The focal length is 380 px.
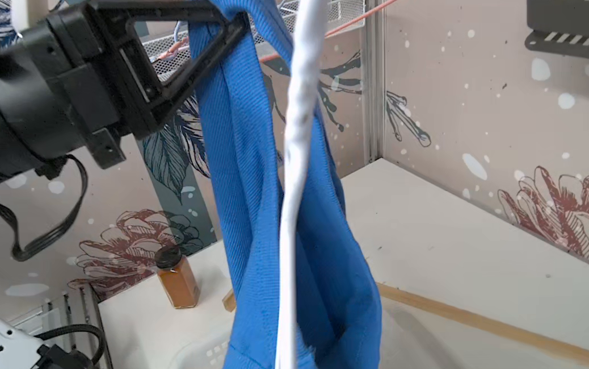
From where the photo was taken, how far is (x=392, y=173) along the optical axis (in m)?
0.906

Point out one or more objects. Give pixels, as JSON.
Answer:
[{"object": "white hanger", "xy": [287, 279]}]

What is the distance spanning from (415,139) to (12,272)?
86.2 cm

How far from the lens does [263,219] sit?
21.0 centimetres

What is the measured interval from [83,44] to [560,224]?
0.765 metres

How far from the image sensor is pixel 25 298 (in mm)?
687

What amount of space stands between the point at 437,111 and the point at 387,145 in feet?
0.578

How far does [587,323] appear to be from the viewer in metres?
0.526

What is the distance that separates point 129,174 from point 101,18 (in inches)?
22.52

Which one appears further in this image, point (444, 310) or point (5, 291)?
point (5, 291)

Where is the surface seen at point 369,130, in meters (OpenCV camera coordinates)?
(0.188, -0.121, 0.993)

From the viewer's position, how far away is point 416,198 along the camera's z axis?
0.817m

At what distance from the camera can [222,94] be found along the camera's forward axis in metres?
0.242

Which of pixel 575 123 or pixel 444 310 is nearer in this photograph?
pixel 444 310

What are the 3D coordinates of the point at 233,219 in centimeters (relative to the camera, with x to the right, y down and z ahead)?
(-4.1, 2.2, 25.1)

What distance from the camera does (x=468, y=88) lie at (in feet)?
2.503

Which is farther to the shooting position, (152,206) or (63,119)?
(152,206)

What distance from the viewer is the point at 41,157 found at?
0.696 ft
